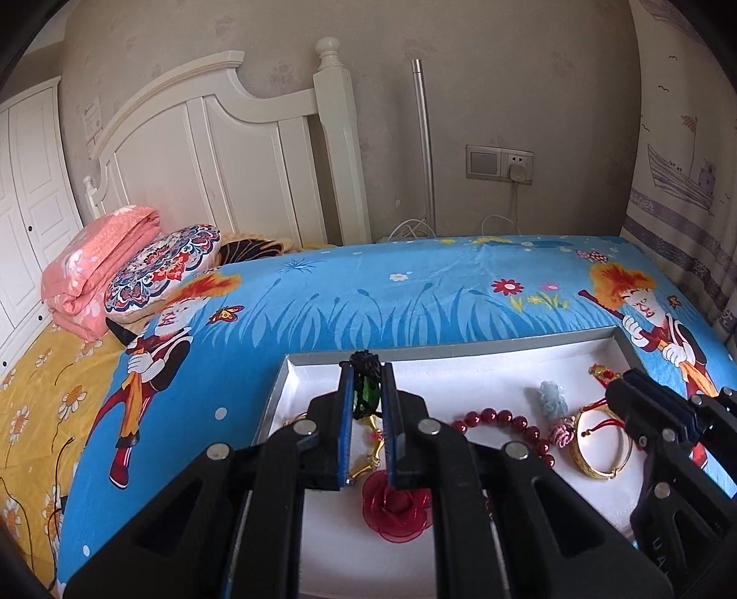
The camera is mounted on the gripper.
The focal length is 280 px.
What's the distance to the charger near (518, 172) from the camera position? A rough figure will do. Don't use digits.
five hundred ninety-one millimetres

closer one? the red rose ornament near (396, 507) / the pale jade pendant near (551, 399)
the red rose ornament

Quick one: depth of the blue sheet near (323, 314)? A rough figure will do. Don't use digits.
three hundred one millimetres

The white headboard near (221, 152) is less than 1000 millimetres from camera, true?
yes

How far away from the viewer does the patterned pillow near (161, 272) sit? A rough figure will do. Don't use digits.
five hundred one millimetres

Which one is more distant from the lens: pixel (354, 157) or the shallow white-lined jewelry box near (461, 364)?
pixel (354, 157)

What's farther from the viewpoint: pixel (266, 384) or pixel (415, 84)?
pixel (415, 84)

